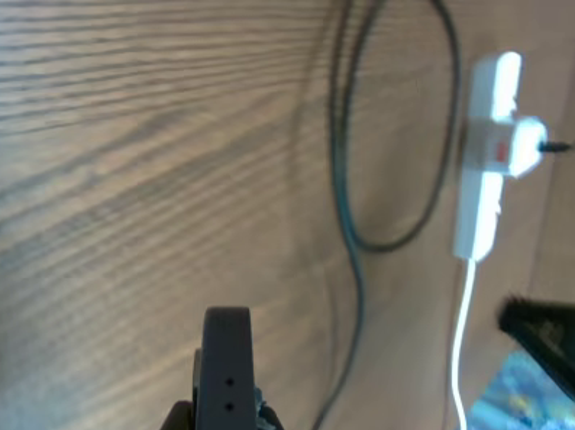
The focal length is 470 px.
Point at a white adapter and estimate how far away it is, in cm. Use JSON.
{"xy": [506, 136], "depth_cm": 42.7}
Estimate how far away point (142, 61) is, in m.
0.20
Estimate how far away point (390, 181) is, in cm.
37.8
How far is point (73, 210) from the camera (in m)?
0.19
